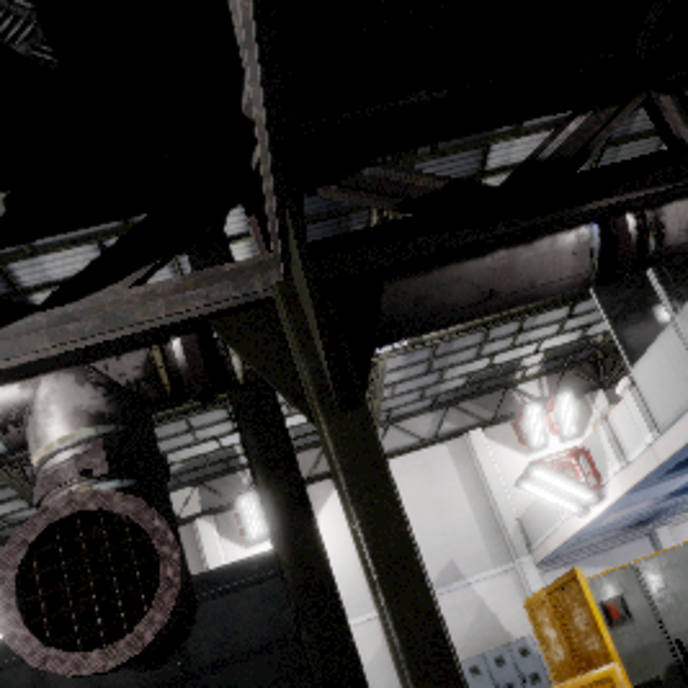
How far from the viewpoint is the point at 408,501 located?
75.9 feet

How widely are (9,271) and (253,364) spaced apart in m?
10.3

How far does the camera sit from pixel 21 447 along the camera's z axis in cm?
352

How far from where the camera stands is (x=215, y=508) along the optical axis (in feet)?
75.5

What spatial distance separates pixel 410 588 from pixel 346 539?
20.4 m

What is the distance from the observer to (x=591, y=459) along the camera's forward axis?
53.8 ft

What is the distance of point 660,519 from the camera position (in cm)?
2208

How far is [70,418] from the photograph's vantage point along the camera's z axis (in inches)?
131

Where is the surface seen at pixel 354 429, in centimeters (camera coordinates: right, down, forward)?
(5, 32, 304)

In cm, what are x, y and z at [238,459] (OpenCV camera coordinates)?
(-285, 330, 2315)

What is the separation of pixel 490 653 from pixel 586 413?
25.1 feet

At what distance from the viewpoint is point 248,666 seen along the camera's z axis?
12.2 metres

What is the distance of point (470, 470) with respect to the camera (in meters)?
23.5

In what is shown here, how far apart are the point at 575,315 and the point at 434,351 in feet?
13.5

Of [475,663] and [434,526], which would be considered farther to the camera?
[434,526]

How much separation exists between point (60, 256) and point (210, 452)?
10.1m

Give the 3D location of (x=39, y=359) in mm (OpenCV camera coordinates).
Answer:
(-1157, 70, 3274)

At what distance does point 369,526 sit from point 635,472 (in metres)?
12.8

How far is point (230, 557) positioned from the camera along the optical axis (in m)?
22.5
